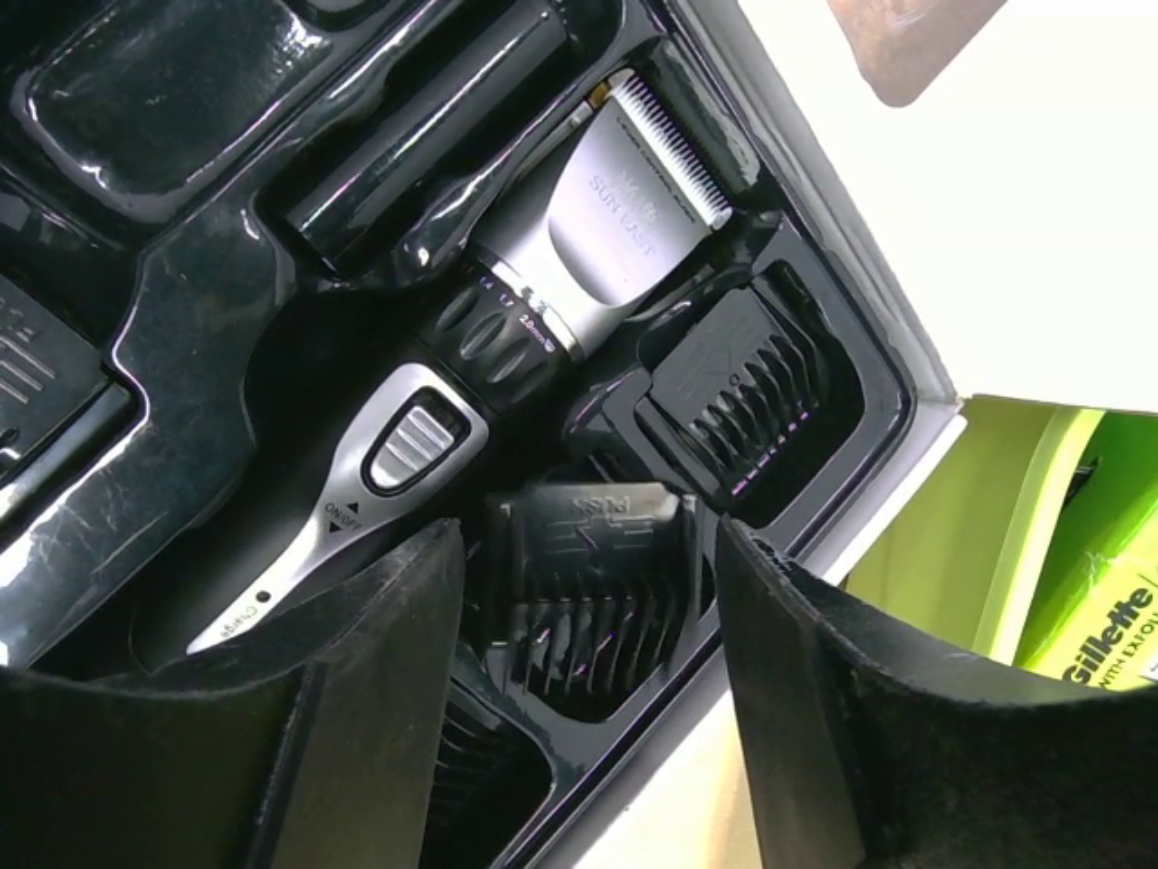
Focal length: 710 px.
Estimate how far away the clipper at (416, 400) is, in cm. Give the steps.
Real span ~ 15.9 cm
Endpoints: (150, 667), (681, 136)
Apparent span = sqrt((681 - 150)**2 + (667 - 136)**2) = 751 px
Distance = focal length * real span / apparent span = 710 * 15.9 / 751 = 15.0 cm
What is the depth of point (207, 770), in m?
0.05
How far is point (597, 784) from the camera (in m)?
0.17
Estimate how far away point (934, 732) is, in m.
0.05
